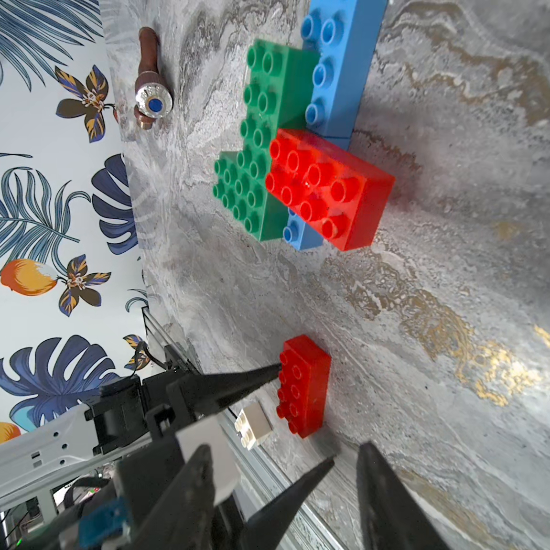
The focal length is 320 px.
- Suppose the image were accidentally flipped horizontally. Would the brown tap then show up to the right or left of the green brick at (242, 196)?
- Right
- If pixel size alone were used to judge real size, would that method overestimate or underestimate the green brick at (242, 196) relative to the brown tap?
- Overestimate
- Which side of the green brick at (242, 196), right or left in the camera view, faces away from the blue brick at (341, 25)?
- Left
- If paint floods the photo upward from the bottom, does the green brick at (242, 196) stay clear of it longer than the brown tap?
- No
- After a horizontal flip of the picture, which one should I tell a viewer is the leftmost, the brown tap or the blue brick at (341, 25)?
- The blue brick
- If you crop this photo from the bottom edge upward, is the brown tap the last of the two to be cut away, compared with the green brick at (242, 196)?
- Yes
